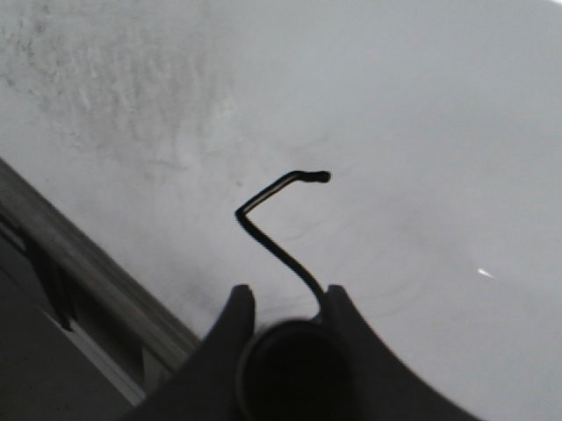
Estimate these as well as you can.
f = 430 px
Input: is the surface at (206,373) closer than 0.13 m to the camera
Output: Yes
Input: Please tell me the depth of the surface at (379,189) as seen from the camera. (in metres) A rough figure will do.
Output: 0.17 m
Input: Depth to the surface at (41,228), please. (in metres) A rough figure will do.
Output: 0.22 m
